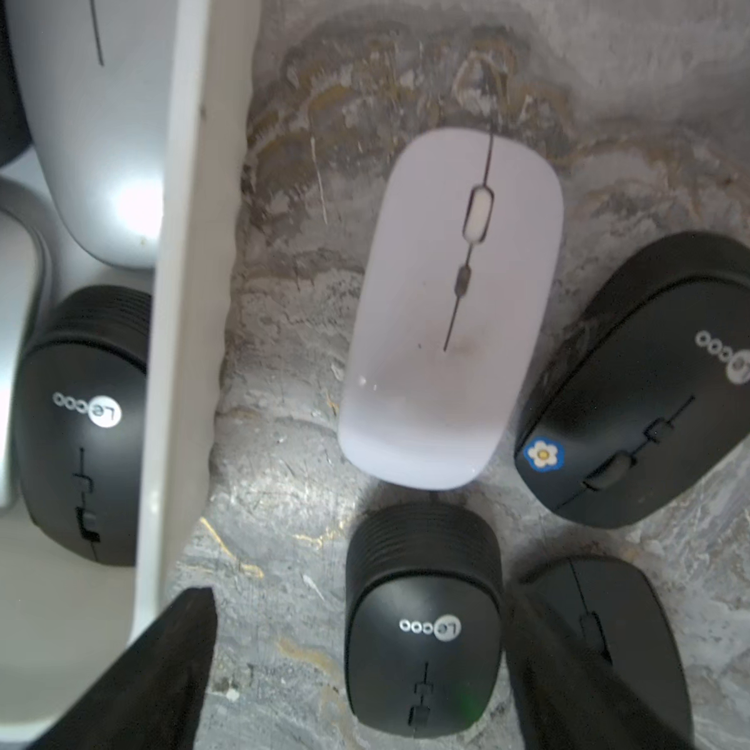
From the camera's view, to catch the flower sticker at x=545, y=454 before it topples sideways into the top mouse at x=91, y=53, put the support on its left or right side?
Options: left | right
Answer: left
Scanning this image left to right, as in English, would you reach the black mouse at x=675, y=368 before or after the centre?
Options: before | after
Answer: after
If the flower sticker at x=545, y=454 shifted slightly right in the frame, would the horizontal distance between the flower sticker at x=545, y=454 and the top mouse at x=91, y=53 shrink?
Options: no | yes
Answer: no
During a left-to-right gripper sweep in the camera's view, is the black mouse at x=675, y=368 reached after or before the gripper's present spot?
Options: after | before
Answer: after
